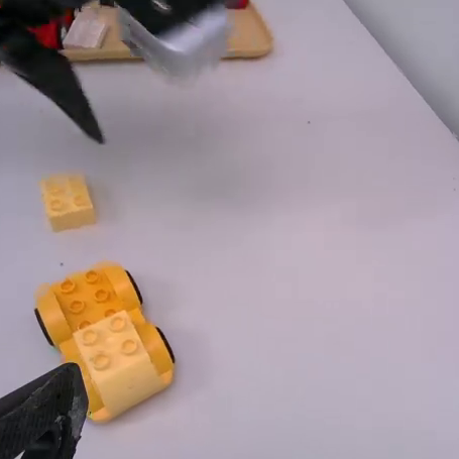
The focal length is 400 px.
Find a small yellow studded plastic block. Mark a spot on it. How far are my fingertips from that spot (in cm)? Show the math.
Where the fingertips would meet: pixel (279, 383), depth ≈ 9.5 cm
Small yellow studded plastic block: pixel (68, 201), depth ≈ 29.8 cm
Forward = object depth − fingertip depth = 29.8 − 9.5 = 20.3 cm
Right of the fingertips ≈ -15.9 cm
Down from the fingertips ≈ -6.3 cm
Straight-line distance = √(forward² + right² + down²) = √(20.3² + (-15.9)² + (-6.3)²) = 26.5 cm
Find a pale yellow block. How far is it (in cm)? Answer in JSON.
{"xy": [114, 360], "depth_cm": 22.1}
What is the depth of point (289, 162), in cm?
39.6
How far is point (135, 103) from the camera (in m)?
0.401
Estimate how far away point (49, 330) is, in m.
0.234
